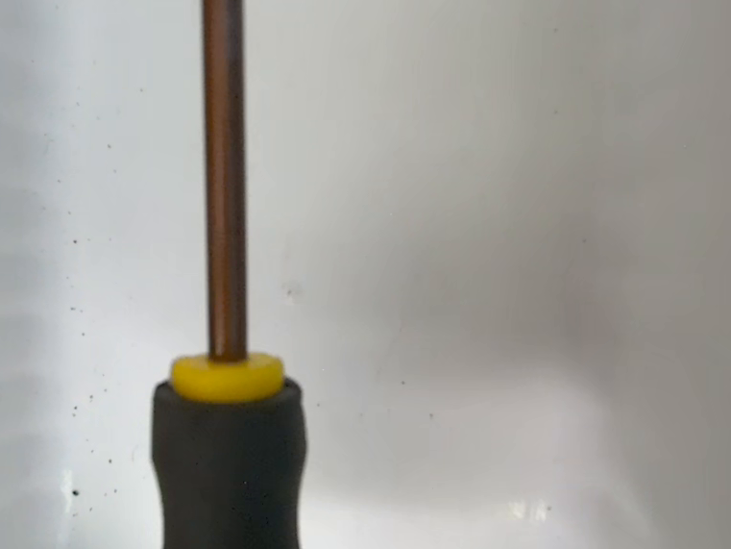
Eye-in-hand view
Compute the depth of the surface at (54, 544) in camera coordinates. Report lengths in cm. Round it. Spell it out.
sixteen centimetres

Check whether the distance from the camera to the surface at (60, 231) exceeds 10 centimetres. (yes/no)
yes

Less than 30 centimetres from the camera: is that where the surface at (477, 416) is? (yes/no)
yes

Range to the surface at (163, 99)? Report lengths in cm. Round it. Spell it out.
sixteen centimetres

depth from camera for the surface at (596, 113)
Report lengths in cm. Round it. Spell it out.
fifteen centimetres

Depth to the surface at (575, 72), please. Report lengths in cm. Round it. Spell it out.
fifteen centimetres

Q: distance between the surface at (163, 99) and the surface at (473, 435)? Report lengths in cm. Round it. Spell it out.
eleven centimetres

